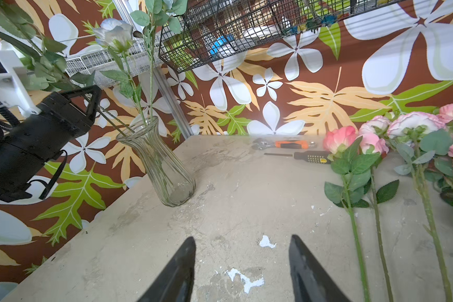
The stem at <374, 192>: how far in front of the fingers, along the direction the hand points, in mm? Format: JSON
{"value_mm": 185}

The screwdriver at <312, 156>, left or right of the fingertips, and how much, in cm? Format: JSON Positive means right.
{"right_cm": 17.0}

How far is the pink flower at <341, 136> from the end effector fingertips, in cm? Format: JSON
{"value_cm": 37.1}

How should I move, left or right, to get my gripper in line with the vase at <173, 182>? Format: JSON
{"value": "left"}

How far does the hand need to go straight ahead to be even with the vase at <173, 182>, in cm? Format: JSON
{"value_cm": 30.0}

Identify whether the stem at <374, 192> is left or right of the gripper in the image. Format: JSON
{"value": "right"}

